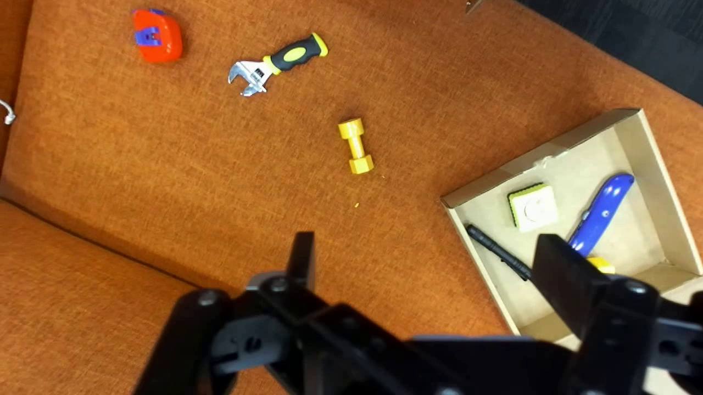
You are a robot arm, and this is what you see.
Report the point-to-point distance between the spot at pixel (31, 115) and the orange couch at (219, 192).
[A] 0.286 metres
[B] 0.144 metres
[C] 0.568 metres
[A] 0.286 metres
What is the depth value of the open cardboard box at (505, 173)?
[A] 0.285 metres
[B] 0.505 metres
[B] 0.505 metres
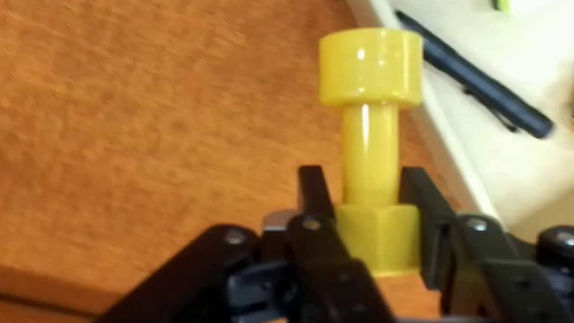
Report the point-to-point distance between the couch at (47, 114) and the box at (538, 51).
[A] 0.296 metres
[B] 0.507 metres
[A] 0.296 metres
What is the depth value of the spot at pixel (433, 131)?
[A] 0.286 metres
[B] 0.455 metres
[C] 0.179 metres
[D] 0.113 metres
[A] 0.286 metres
